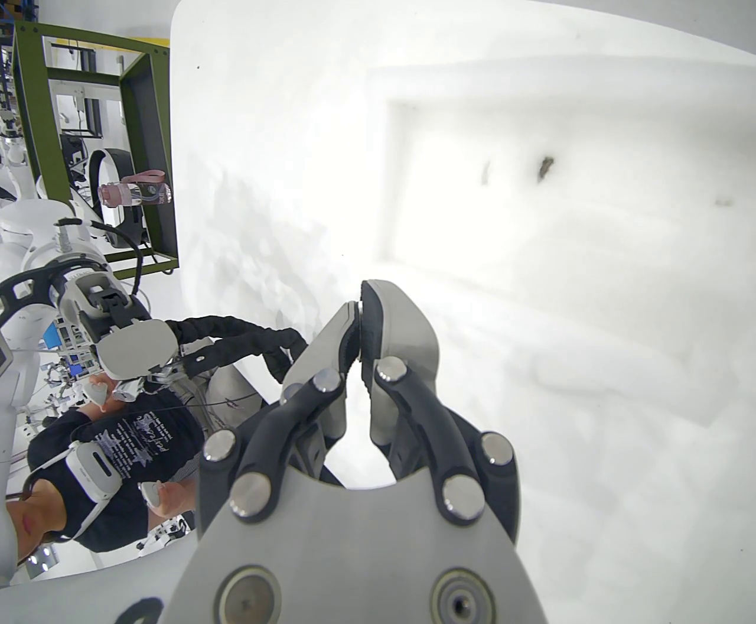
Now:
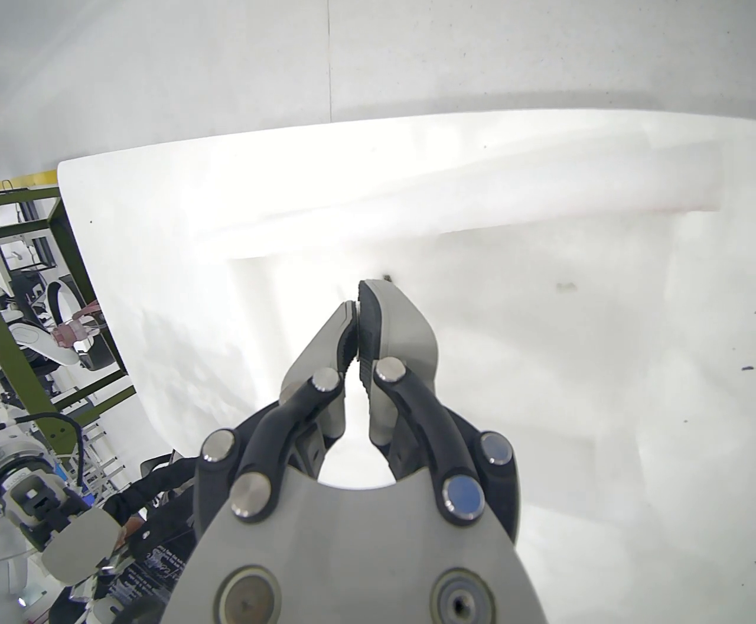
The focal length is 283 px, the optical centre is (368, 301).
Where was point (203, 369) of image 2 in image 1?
[271, 243]
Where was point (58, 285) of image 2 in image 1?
[102, 154]
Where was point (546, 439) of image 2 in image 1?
[625, 362]
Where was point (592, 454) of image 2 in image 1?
[664, 385]
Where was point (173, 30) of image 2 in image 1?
out of view
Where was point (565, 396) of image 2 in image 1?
[673, 315]
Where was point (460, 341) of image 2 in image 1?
[596, 241]
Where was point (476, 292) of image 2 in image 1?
[637, 192]
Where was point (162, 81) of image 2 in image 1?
out of view
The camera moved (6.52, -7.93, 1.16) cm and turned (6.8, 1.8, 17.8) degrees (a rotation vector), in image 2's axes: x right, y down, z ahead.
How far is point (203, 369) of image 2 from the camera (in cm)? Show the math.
In image 1: (271, 243)
Lens distortion: small
With the camera's turn undone = (271, 243) rotated by (-6.8, -1.8, -17.8) degrees = (254, 310)
Disparity in y = 310 - 369 = -59 px
Pixels from centre = 310 - 301 = 9 px
Depth = (focal length · move down - pixels from centre · move ahead) / disparity = (283 · (-7.93) - 9 · 1.16) / (-59) = (-2244.19 - 10.44) / (-59) = -2254.63 / (-59) = 38.2 cm
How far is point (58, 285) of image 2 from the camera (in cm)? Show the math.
In image 1: (102, 154)
Lens distortion: too large to triangulate
Depth by eye ≈ 189.7 cm
